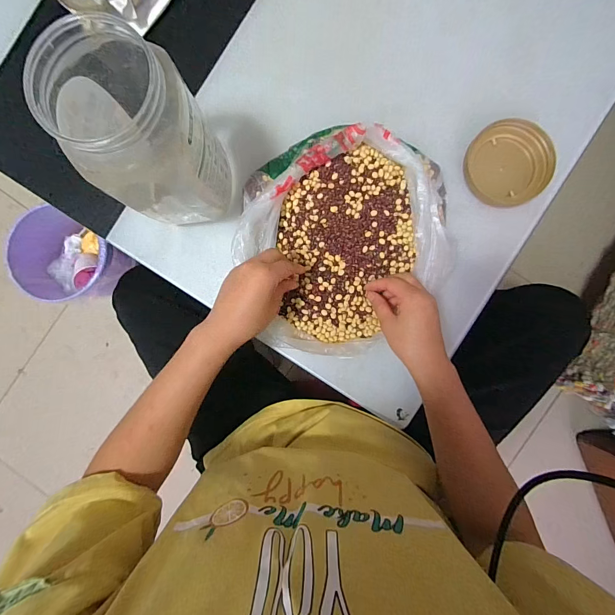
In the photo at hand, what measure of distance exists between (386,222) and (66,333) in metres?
0.914

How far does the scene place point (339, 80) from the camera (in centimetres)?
48.7

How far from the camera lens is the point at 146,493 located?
12.33 inches

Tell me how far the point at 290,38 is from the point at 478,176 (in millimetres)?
338

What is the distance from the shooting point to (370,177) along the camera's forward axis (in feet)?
1.411

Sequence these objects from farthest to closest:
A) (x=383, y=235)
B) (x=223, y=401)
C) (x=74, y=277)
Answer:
(x=74, y=277) → (x=223, y=401) → (x=383, y=235)

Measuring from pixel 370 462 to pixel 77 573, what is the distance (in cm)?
26.6

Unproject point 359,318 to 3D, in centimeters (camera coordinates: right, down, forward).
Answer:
(6.9, 1.5, 44.4)

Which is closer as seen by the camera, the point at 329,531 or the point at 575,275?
the point at 329,531

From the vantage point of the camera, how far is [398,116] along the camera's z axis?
0.473 m

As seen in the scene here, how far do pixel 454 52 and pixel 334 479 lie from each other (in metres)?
0.585

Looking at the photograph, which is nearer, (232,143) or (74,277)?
(232,143)

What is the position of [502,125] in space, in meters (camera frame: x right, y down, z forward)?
(0.263, -0.246, 0.450)

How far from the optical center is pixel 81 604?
0.213 metres

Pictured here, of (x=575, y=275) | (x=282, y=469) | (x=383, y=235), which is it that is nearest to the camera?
(x=282, y=469)

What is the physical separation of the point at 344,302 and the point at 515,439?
74.1 centimetres

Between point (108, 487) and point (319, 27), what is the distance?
2.063 feet

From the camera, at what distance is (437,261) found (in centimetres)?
42.2

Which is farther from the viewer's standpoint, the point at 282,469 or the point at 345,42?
the point at 345,42

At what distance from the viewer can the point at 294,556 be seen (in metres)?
0.227

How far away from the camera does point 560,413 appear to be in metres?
0.859

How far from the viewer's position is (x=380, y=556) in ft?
0.773

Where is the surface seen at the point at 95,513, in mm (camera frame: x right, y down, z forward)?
(-179, 174, 282)
